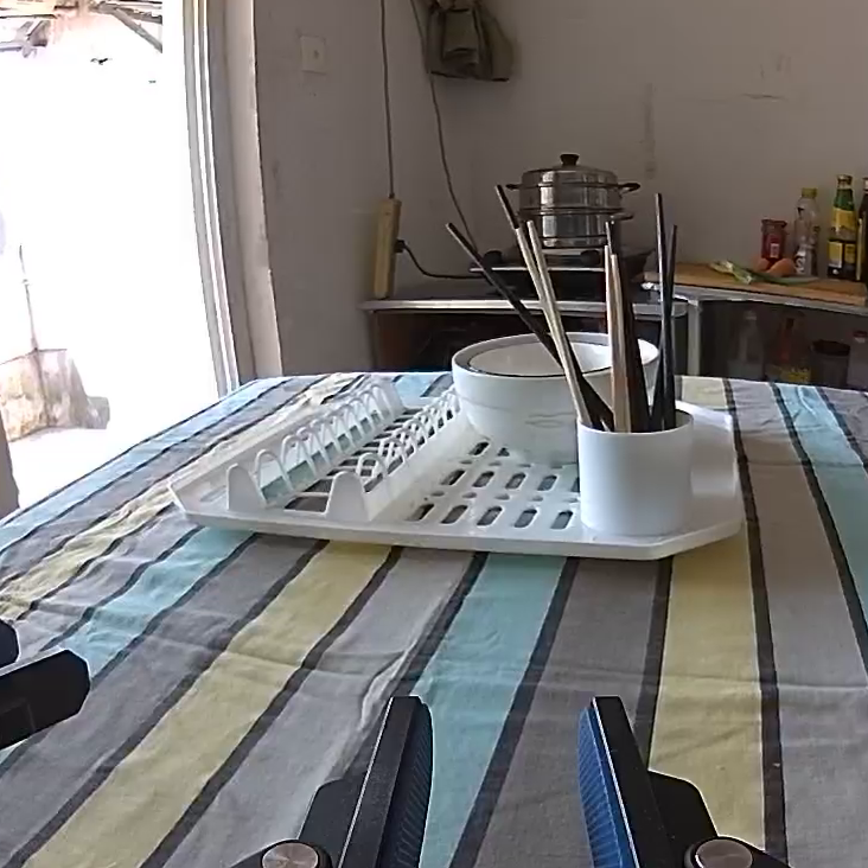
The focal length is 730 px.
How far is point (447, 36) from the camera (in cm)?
159.1
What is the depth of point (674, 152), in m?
1.61
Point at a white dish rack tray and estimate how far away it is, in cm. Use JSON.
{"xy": [316, 519], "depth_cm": 44.7}
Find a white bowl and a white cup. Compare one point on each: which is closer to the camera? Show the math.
White bowl: at (511, 395), depth ≈ 48.3 cm
White cup: at (632, 478), depth ≈ 39.3 cm
Compare the depths: 39.3 < 48.3
Closer to the camera: white cup
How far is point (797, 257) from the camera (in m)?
1.55
